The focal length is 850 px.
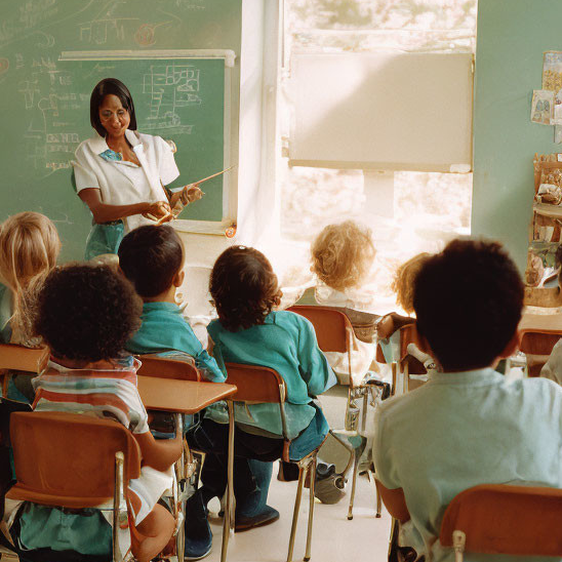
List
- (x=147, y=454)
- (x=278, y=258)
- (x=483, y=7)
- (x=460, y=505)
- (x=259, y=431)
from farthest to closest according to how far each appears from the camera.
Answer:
1. (x=278, y=258)
2. (x=483, y=7)
3. (x=259, y=431)
4. (x=147, y=454)
5. (x=460, y=505)

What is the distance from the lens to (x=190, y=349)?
251 cm

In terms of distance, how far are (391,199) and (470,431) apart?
333 centimetres

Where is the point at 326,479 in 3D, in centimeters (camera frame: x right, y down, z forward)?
(17, 76, 323)

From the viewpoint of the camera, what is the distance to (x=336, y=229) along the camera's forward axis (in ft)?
11.6

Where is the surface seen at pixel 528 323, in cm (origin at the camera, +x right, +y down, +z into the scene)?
(89, 15, 306)

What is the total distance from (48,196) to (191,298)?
1.08 m

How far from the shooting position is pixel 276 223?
5033 millimetres

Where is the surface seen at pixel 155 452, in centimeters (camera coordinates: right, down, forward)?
(-29, 40, 194)

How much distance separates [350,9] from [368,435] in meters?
2.51

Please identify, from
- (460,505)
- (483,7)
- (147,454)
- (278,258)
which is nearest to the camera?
(460,505)

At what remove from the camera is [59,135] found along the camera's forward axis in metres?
5.07

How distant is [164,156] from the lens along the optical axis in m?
4.41

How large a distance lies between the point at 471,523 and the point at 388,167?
3354 millimetres

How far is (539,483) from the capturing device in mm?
1512

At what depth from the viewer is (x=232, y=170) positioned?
4795 mm

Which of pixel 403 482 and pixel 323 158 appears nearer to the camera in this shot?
pixel 403 482

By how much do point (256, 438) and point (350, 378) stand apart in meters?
0.59

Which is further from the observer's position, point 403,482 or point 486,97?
point 486,97

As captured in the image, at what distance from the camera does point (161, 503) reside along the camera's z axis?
2202 mm

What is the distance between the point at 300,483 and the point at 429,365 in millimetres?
638

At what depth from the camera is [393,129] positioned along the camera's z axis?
4590mm

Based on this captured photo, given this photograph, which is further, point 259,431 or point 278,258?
point 278,258
